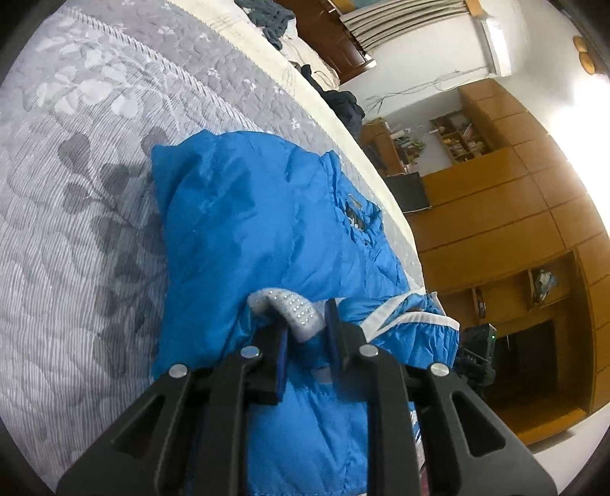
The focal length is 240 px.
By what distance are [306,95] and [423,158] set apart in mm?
2923

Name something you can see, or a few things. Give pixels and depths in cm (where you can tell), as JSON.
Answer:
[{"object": "grey patterned bedspread", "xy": [76, 190]}, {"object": "bright blue padded jacket", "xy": [259, 228], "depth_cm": 10.4}, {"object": "wooden wardrobe", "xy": [534, 228]}]

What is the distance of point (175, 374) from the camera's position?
0.060 meters

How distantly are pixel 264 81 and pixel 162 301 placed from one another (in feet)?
0.988

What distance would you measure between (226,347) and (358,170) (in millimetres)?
472

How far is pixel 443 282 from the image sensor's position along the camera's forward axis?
5.151 ft

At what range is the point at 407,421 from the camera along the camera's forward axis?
46mm

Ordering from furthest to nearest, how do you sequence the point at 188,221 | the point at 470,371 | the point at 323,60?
the point at 323,60 > the point at 470,371 > the point at 188,221

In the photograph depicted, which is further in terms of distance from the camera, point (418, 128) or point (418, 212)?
point (418, 128)

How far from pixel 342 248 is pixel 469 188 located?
2.068 m

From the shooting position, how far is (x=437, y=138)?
2541mm

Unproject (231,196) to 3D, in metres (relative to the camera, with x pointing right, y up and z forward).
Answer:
(-0.033, 0.025, 0.099)

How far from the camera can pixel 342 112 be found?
603mm

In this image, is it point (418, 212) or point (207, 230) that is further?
point (418, 212)

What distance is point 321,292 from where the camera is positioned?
15.4 centimetres

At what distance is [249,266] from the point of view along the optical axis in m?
0.096

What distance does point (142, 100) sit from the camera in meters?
0.110

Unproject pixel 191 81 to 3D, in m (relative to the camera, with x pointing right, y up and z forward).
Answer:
(-0.104, 0.154, 0.150)
